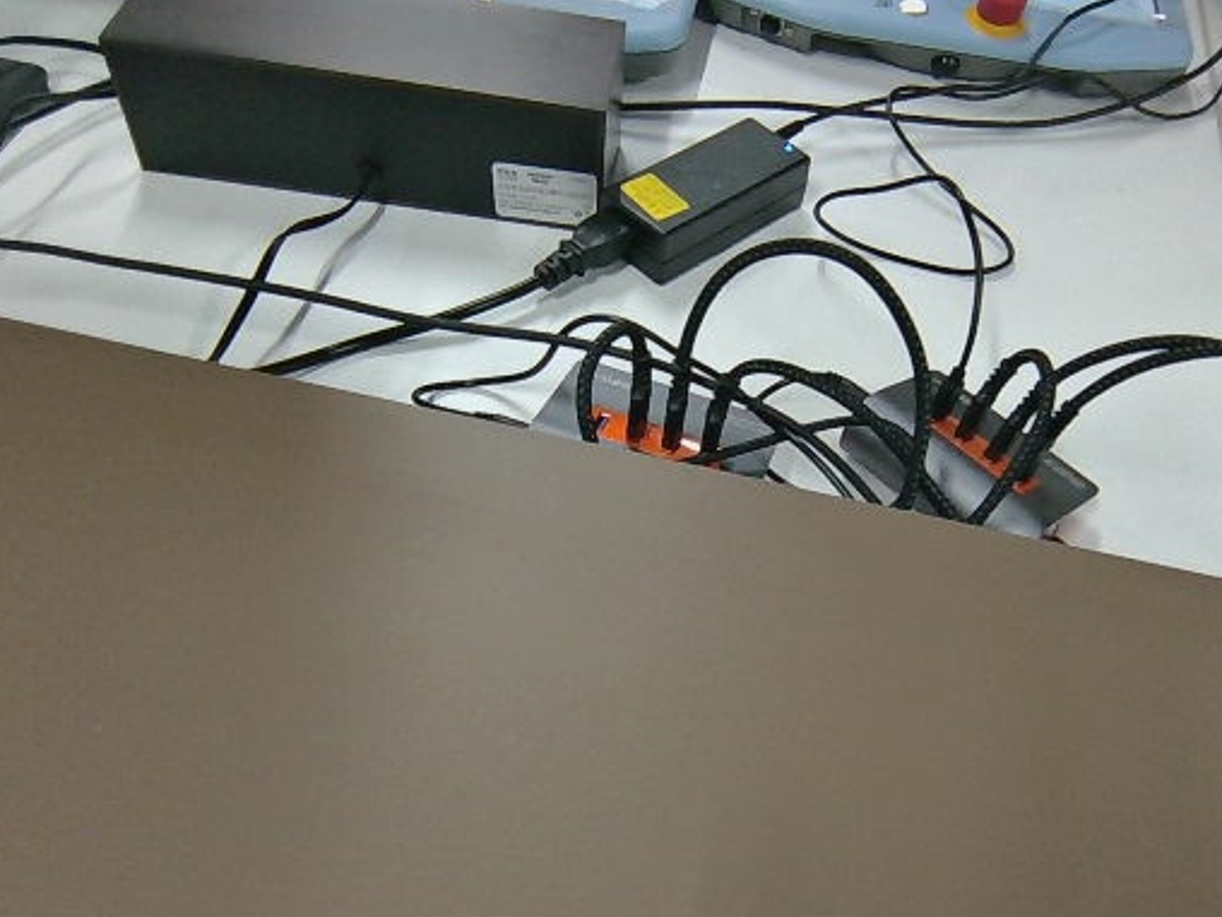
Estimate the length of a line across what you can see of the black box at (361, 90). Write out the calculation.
Physical size: about 21.8 cm
Edge pixels: (108, 58), (616, 124)
Apparent size = sqrt((616 - 108)^2 + (124 - 58)^2) = 512 px
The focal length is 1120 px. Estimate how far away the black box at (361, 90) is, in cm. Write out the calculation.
Distance from the camera = focal length * physical size / apparent size = 1120 * 21.8 / 512 = 47.7 cm
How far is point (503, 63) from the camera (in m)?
0.50
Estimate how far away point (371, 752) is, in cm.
30.3
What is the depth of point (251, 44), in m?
0.48
